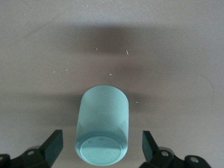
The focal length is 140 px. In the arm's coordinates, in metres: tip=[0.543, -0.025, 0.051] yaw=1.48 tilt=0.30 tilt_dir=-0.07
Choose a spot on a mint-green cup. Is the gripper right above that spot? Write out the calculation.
Mint-green cup: pixel (102, 128)
Where the gripper would land: (104, 133)
Error right in the picture ≈ 0.000 m
Error up in the picture ≈ 0.028 m
Picture right, in the arm's axes = (cos(yaw), sin(yaw)) = (cos(1.48), sin(1.48)) = (0.091, 0.996)
Picture up, in the arm's axes = (-sin(yaw), cos(yaw)) = (-0.996, 0.091)
Move = error right × picture right + error up × picture up = 0.000 × (0.091, 0.996) + 0.028 × (-0.996, 0.091) = (-0.028, 0.003) m
Goal = tip + move = (0.543, -0.025) + (-0.028, 0.003) = (0.515, -0.022) m
Distance to move = √((-0.028)² + 0.003²) = 0.028 m
Lined up (within 0.02 m)? 0.028 ≥ 0.02, so no
